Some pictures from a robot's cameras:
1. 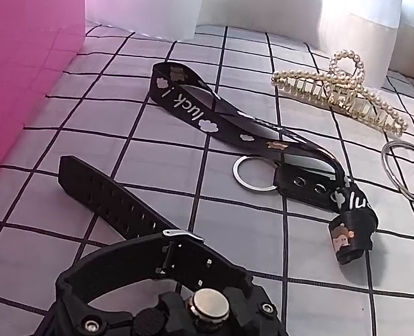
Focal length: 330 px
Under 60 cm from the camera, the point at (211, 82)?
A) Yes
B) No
A)
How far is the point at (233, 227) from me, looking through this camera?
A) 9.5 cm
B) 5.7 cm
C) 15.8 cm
C)
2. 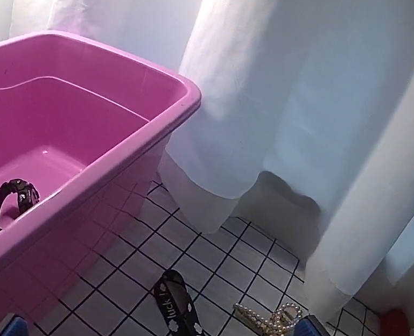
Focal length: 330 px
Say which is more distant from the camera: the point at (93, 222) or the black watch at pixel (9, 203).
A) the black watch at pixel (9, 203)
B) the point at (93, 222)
A)
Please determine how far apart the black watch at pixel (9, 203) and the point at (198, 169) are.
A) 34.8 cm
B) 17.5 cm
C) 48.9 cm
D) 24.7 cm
D)
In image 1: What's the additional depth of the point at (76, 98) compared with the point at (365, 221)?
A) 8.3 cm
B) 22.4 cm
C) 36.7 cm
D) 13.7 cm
A)
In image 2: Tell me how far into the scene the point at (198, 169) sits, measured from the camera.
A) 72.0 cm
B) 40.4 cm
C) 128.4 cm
B)
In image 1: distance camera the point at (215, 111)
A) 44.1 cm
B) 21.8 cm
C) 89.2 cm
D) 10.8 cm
B)
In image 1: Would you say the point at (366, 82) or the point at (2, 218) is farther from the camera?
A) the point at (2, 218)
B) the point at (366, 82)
B)
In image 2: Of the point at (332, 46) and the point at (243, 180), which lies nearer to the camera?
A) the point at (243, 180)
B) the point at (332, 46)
B)
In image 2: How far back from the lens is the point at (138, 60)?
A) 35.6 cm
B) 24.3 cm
A)
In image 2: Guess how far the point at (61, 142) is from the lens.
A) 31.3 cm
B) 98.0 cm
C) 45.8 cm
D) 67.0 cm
C)
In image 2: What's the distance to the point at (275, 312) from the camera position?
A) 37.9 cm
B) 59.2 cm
A)
